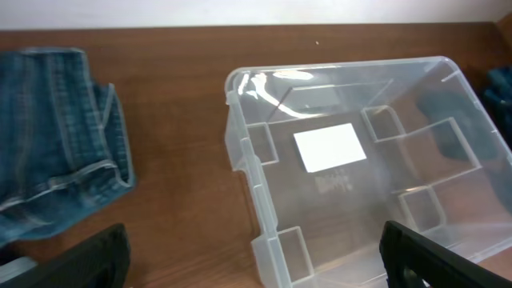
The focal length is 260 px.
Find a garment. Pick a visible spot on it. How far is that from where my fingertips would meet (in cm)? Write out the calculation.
Where the fingertips would meet: at (253, 236), depth ~ 9.5 cm
Garment: at (66, 168), depth ~ 27.9 cm
Forward = object depth - fingertip depth = 27.9 - 9.5 = 18.4 cm
Right of the fingertips ~ -20.5 cm
Down from the fingertips ~ -0.8 cm
Total distance = sqrt(forward**2 + right**2 + down**2) = sqrt(18.4**2 + (-20.5)**2 + (-0.8)**2) = 27.6 cm
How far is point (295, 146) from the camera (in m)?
0.438
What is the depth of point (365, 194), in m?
0.440
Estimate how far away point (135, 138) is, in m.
0.377
